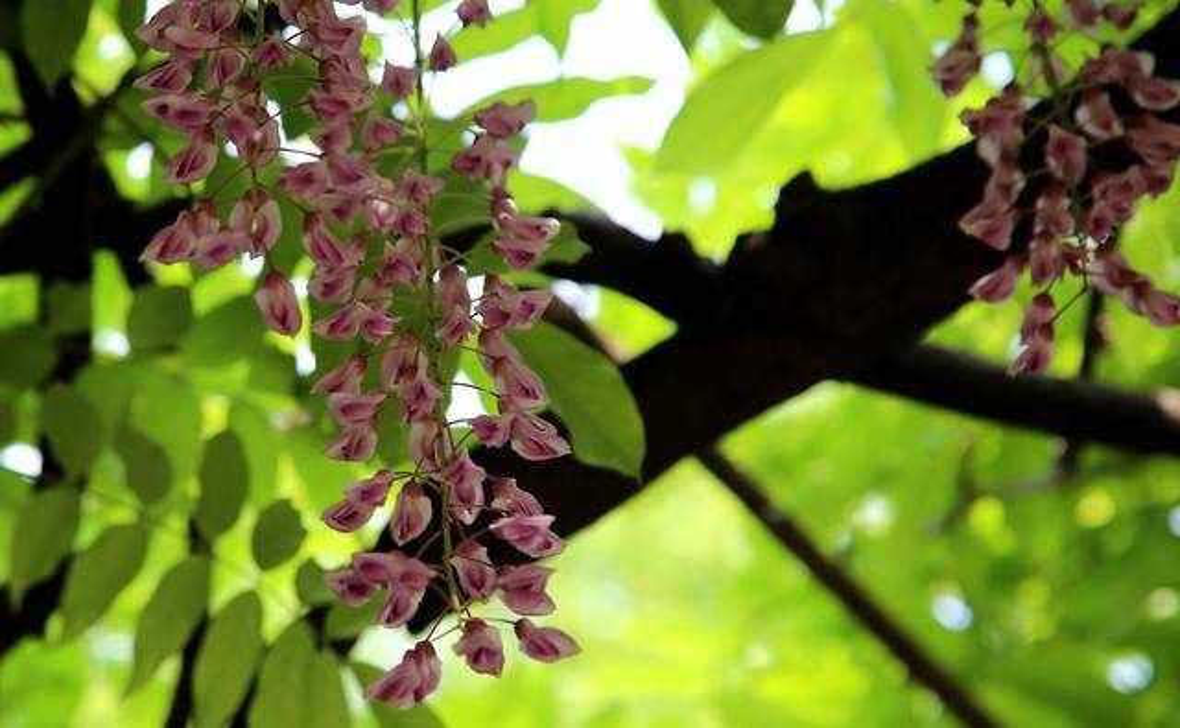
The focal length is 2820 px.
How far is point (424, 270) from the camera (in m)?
0.589
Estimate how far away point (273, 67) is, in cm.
58.9
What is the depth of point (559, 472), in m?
0.736
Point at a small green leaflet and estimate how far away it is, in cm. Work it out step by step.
Pixel: (736, 104)
Edges: (659, 170), (826, 32)
Apparent span = √((826 − 659)² + (170 − 32)²) = 217 px
Physical span ≈ 6.1 cm
Distance from the camera = focal length × physical span / apparent span = 2820 × 6.1 / 217 = 79.3 cm
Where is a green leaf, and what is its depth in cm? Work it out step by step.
Pixel: (566, 94)
Edges: (465, 113), (653, 82)
Apparent span = √((653 − 465)² + (113 − 82)²) = 191 px
Physical span ≈ 5.1 cm
Distance from the camera = focal length × physical span / apparent span = 2820 × 5.1 / 191 = 75.3 cm
